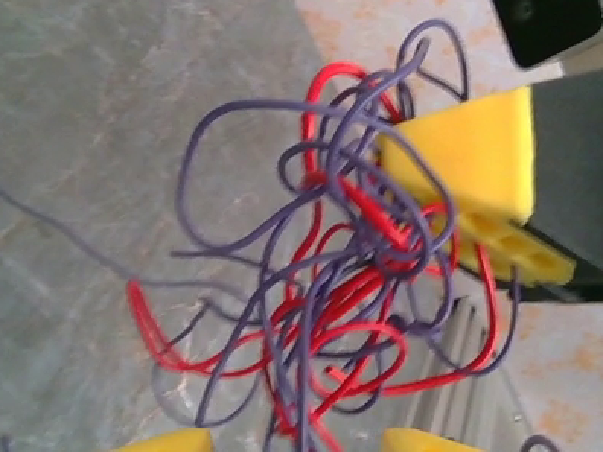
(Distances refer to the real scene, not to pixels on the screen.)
The segment joining the point at [346, 177] and the point at [453, 340] has a length of 473 mm.
Looking through the camera, the point at [145, 422] is about 234 mm away.
Going straight from the point at [279, 133] to the point at [542, 40] covers 228 mm.
The point at [279, 133] lies at roughly 411 mm from the camera.
Measured from the camera, the point at [346, 177] is 133 mm away.
Checking the point at [453, 340] against the point at [542, 40], the farther from the camera turns out to be the point at [453, 340].
Seen from the camera, the point at [172, 61] lies at a depth of 333 mm.
From the lens, the point at [451, 75] is about 580 mm away.
